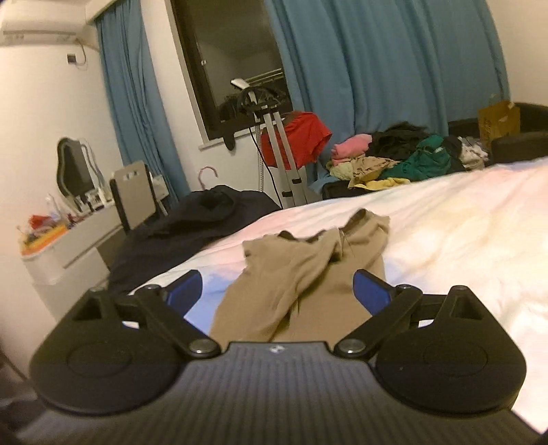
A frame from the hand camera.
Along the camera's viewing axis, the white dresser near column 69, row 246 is 932 millimeters out.
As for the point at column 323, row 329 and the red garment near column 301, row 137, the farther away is the red garment near column 301, row 137.
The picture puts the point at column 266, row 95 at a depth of 1206 millimeters.
